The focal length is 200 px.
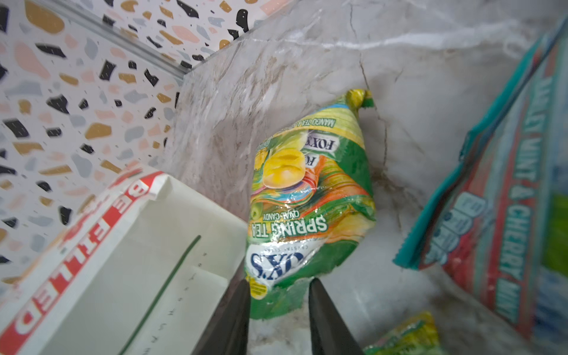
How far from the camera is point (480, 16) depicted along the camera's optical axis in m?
0.12

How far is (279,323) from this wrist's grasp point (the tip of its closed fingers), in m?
0.11

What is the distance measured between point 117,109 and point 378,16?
70.5 cm

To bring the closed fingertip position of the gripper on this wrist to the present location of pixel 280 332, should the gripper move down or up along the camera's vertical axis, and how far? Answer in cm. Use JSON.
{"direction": "down", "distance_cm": 8.0}

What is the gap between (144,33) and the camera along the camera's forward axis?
52.6cm

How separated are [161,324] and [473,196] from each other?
8.81 inches

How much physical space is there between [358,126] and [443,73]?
0.197ft

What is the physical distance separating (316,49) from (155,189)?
0.21 meters

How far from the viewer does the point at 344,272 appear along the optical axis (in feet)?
0.48

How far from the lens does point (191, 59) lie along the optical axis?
23.12 inches

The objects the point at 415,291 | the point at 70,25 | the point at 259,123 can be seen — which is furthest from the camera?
the point at 70,25

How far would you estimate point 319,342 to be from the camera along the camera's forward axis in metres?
0.07

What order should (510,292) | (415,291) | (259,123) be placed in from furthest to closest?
1. (259,123)
2. (415,291)
3. (510,292)

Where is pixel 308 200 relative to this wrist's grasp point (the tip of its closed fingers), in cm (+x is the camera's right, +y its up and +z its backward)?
(2.1, 3.5, -4.1)

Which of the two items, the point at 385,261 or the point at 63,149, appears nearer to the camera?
the point at 385,261

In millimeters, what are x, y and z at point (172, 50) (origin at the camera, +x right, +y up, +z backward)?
(-308, 341, -572)

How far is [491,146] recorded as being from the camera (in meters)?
0.08

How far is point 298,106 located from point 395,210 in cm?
14.2

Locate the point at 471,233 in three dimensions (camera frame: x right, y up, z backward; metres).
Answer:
(0.078, -0.021, -0.081)

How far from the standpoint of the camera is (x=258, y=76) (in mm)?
298

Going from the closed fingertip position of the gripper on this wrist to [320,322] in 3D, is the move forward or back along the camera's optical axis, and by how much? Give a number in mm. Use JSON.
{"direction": "back", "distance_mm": 22}

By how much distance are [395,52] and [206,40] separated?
1.538ft

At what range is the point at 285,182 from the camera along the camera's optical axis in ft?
0.50

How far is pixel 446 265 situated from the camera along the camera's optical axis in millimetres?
87

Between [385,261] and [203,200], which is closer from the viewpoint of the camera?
[385,261]

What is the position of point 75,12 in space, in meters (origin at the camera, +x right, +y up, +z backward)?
(-0.499, 0.377, -0.484)

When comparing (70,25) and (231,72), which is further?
(70,25)
